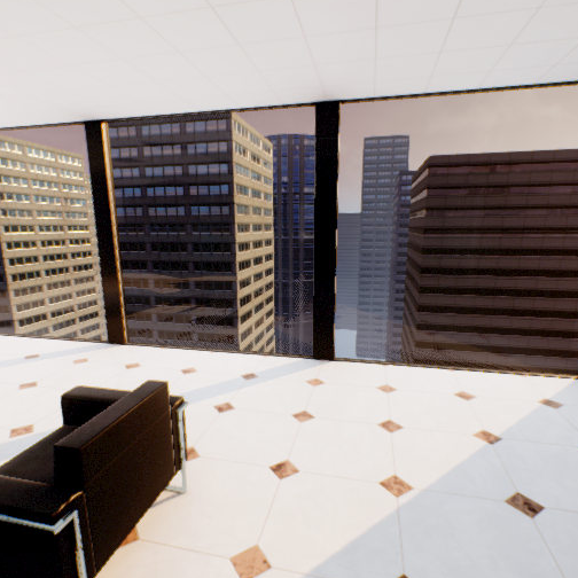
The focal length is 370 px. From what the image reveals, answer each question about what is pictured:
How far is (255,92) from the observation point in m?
3.84

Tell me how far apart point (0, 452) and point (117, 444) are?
71.1 inches

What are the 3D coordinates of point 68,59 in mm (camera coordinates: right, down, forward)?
(-1802, -1861, 3046)

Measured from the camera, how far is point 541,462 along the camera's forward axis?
8.53 feet

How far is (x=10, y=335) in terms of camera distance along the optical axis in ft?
18.6

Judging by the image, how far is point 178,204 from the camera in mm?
67000

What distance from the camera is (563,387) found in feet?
12.6

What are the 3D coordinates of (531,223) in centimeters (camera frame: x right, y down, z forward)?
(3476, -929, 5385)

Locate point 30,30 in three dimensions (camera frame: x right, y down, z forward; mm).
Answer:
(-1801, -1787, 2604)

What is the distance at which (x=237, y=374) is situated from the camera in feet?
13.7

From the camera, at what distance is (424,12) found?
2.46 m

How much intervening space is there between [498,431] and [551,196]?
62504mm

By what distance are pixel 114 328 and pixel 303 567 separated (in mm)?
4385

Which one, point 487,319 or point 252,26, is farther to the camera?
point 487,319

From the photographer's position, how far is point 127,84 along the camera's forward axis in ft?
11.8

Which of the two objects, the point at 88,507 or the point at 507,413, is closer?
the point at 88,507

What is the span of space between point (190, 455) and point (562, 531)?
7.69 ft

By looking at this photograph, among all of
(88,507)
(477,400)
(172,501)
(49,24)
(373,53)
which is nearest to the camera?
(88,507)

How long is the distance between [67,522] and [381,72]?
12.7 ft

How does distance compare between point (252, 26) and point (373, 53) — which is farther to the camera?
point (373, 53)

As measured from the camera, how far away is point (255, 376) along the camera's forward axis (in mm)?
4104

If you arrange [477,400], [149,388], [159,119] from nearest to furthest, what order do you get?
[149,388]
[477,400]
[159,119]

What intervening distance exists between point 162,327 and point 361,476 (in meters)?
74.4
